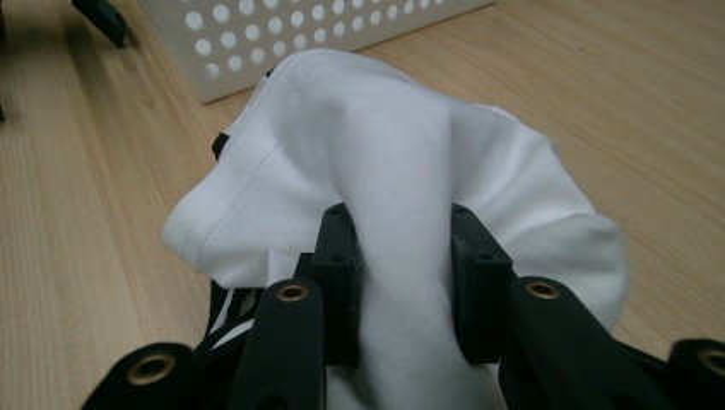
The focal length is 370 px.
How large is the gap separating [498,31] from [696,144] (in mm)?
158

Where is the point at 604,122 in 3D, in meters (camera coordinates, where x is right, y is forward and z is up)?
(0.155, 0.235, 0.053)

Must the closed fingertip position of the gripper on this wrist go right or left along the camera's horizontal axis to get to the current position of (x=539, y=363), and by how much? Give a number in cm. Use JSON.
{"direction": "right", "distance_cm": 1.8}

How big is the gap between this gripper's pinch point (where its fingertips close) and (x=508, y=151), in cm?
4.4

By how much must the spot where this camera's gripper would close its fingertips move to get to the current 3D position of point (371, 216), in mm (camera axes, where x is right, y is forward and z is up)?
(-7, -27, 4)

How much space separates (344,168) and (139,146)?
7.18 inches

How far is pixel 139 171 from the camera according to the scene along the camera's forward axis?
8.15 inches

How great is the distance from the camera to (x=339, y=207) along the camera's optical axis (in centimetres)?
9.6

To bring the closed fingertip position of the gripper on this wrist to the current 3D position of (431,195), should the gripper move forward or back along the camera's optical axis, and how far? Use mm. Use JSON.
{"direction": "back", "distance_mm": 27}

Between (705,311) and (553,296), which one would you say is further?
(705,311)

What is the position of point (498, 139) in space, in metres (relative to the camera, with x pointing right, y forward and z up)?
(0.042, 0.115, 0.020)

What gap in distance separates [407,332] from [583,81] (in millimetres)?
261

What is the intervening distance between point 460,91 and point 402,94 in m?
0.174

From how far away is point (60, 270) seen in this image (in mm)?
170

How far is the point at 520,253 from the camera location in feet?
0.342

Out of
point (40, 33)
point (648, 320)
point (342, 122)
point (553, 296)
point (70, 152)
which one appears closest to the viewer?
point (553, 296)

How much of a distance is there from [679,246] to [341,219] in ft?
0.608

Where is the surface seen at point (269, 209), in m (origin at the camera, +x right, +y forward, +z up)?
(-0.028, 0.114, -0.001)

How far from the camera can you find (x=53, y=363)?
0.146m

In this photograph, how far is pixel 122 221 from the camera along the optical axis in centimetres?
18.7

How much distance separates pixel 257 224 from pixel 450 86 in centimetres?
19.2

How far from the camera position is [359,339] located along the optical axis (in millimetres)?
80

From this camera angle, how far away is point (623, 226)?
0.615ft

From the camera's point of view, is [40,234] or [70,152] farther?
[70,152]

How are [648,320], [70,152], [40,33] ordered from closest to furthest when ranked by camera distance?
1. [648,320]
2. [70,152]
3. [40,33]

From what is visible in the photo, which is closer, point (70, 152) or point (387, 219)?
point (387, 219)

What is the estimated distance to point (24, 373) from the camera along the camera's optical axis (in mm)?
144
